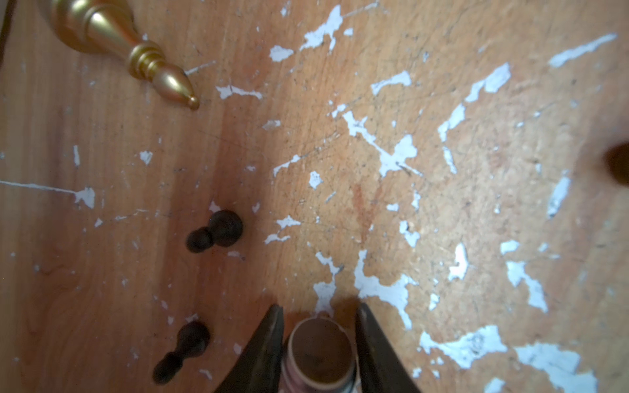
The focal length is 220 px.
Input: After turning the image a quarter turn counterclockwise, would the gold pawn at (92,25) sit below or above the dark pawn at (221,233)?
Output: below
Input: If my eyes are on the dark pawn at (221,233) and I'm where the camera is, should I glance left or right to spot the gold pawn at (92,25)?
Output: left
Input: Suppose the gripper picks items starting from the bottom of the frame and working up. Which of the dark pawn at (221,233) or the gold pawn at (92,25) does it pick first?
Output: the dark pawn
